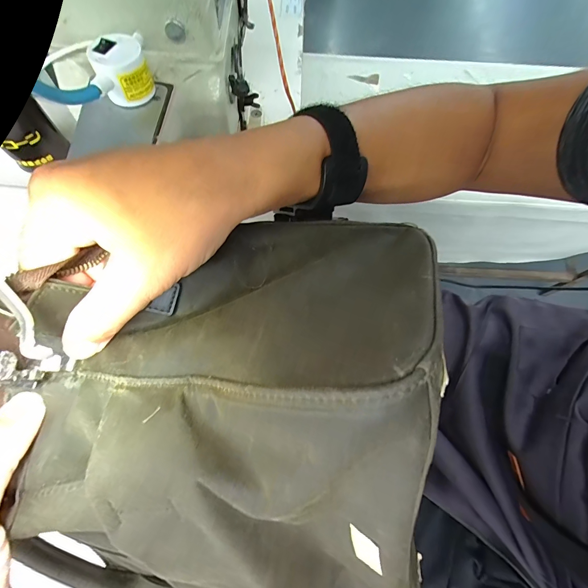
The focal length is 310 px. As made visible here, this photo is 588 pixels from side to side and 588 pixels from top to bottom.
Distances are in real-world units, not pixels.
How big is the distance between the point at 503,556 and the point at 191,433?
39.6cm

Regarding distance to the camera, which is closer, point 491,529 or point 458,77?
point 491,529

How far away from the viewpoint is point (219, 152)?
0.483ft

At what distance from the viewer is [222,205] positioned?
0.481ft

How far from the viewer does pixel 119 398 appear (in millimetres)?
145

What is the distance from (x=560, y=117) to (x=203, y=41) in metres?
0.275

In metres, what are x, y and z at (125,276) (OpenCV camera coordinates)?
(-0.078, -0.008, 0.144)

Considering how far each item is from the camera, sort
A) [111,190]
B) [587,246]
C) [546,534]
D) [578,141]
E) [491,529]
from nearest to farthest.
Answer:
[111,190], [578,141], [546,534], [491,529], [587,246]

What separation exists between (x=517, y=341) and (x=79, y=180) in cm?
48.5

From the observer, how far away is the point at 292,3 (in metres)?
0.526

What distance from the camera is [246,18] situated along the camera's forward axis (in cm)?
31.7

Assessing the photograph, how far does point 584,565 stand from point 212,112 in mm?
519

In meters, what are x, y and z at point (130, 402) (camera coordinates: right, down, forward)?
(-0.074, 0.049, 0.142)

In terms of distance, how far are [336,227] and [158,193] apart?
9.7 centimetres

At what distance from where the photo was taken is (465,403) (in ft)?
1.299

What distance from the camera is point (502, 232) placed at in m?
0.767

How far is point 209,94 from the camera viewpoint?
0.265 m

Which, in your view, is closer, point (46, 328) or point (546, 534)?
point (46, 328)

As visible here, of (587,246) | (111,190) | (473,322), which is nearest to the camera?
(111,190)

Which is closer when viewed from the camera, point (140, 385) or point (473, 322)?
point (140, 385)

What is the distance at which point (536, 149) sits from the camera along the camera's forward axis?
234 mm

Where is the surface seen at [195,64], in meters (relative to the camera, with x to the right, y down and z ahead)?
(-0.082, -0.189, 0.256)

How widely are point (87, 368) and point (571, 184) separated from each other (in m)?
0.334
